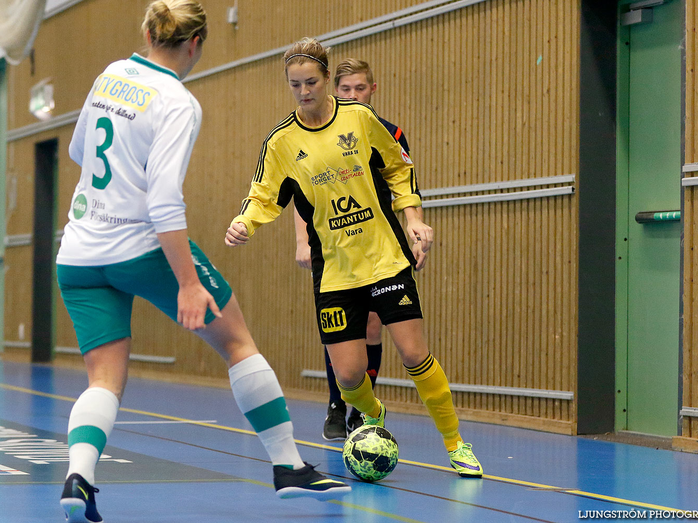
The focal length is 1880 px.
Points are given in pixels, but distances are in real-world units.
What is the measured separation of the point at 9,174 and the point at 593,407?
19.2 meters

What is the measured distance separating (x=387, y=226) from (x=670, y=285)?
3760mm

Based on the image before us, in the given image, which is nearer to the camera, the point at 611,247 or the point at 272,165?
the point at 272,165

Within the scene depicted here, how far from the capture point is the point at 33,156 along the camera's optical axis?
28.2 metres

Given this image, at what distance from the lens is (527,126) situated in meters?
12.8

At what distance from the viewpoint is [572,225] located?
39.6 feet

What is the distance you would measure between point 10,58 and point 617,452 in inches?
714

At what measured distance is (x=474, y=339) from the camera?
13.6m

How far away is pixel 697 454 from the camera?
10.1 m

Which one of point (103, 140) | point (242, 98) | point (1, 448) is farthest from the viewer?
point (242, 98)

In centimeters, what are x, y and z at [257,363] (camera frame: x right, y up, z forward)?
(-30, -33, 615)

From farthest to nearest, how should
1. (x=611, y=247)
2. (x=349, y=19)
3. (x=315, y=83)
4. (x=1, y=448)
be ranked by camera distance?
1. (x=349, y=19)
2. (x=611, y=247)
3. (x=1, y=448)
4. (x=315, y=83)

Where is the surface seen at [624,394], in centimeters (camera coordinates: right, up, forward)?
(179, -86, 1223)

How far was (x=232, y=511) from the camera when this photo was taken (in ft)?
21.9

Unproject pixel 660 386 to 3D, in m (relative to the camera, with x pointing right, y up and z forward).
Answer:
(1.94, -0.78, 11.77)

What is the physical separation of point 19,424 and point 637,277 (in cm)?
414

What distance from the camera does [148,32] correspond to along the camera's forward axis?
19.7 ft

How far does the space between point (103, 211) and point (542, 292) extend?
6.99 meters

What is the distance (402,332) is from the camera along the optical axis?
318 inches

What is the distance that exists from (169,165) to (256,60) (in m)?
13.3

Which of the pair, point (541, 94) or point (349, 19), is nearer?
point (541, 94)

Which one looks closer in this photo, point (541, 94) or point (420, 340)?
point (420, 340)

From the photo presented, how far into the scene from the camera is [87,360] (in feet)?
19.5
